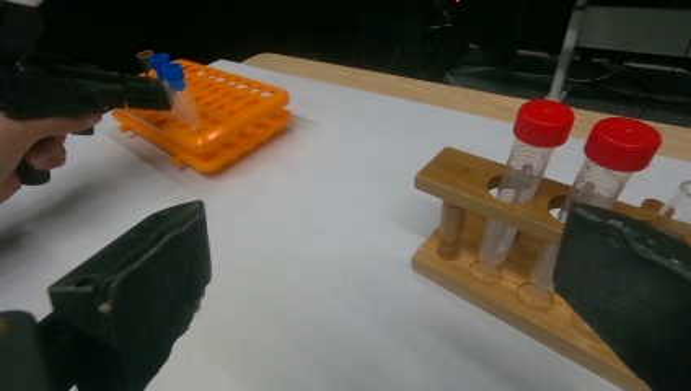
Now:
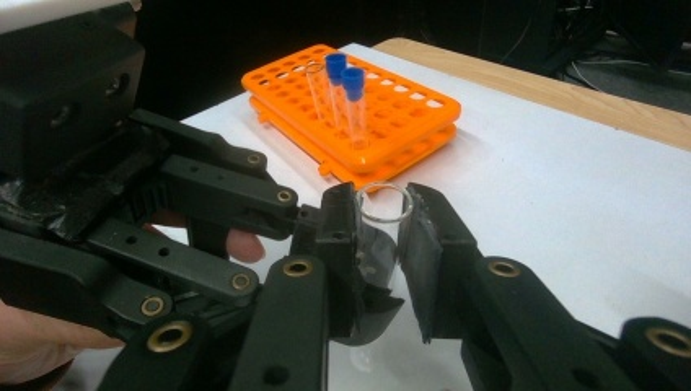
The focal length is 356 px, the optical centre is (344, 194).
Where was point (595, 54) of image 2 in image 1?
[463, 63]
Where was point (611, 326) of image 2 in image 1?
[387, 232]
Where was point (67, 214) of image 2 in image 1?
out of view
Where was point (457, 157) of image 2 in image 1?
[295, 137]
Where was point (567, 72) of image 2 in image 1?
[443, 79]
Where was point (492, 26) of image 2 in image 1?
[371, 44]
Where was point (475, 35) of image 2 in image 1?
[357, 53]
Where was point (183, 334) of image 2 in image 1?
on the gripper
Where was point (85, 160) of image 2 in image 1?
out of view
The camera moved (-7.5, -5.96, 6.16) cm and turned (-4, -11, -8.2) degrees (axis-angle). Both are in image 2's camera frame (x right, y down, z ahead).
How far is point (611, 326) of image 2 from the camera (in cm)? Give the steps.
Match in image 1: (387, 232)
Lens distortion: small
Corrected for the turn = (387, 232) rotated by (4, 11, 8.2) degrees = (454, 219)
Shift in x = 454 − 611 = -157 px
Pixels from centre = 454 − 344 = 110 px
Depth = (focal length × move right − pixels from centre × move ahead) / shift = (356 × (-7.5) − 110 × 6.16) / (-157) = (-2670 − 677.6) / (-157) = -3347.6 / (-157) = 21.3 cm
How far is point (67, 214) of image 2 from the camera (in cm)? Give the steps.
Match in image 1: out of view, so can't triangulate
Estimated depth ≈ 10.5 cm
